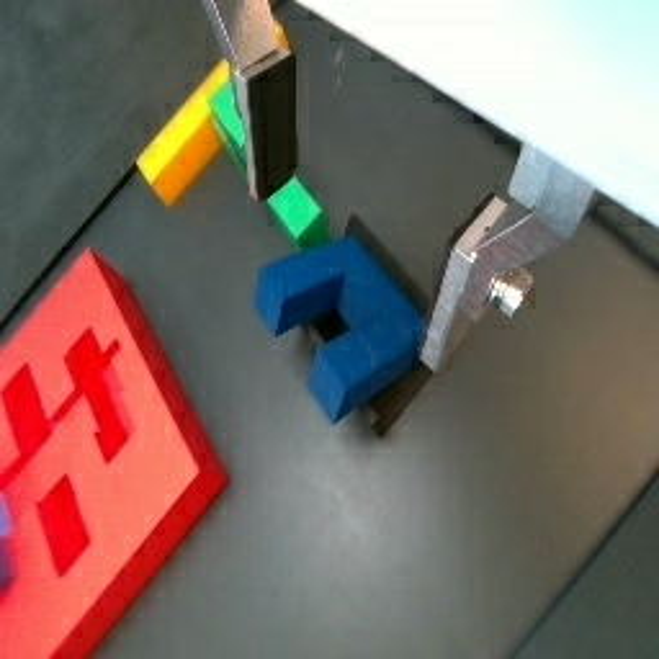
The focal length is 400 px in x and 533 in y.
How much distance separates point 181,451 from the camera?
1.068 feet

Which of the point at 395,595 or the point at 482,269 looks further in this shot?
the point at 395,595

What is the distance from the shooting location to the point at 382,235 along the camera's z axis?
390 mm

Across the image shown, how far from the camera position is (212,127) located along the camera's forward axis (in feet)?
1.497

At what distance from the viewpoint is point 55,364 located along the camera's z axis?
0.385 meters

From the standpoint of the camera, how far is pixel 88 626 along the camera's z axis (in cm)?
32.7

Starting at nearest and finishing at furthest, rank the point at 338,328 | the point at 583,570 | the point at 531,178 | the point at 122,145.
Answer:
1. the point at 531,178
2. the point at 583,570
3. the point at 338,328
4. the point at 122,145

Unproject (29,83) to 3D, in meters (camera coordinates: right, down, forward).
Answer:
(-0.328, -0.209, 0.448)

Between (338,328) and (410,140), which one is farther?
(410,140)

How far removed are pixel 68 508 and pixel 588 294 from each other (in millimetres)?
459

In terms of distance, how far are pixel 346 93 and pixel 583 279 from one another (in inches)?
10.96

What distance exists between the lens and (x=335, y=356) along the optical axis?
27.4 cm

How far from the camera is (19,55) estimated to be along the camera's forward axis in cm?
43.9

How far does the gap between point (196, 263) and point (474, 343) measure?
0.291 m

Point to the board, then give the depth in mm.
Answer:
[83,459], 348 mm

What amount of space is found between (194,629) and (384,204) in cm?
33.6

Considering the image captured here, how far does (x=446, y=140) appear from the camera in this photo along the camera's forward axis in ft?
1.311

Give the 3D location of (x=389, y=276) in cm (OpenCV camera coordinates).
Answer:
(5.8, -3.6, 34.3)
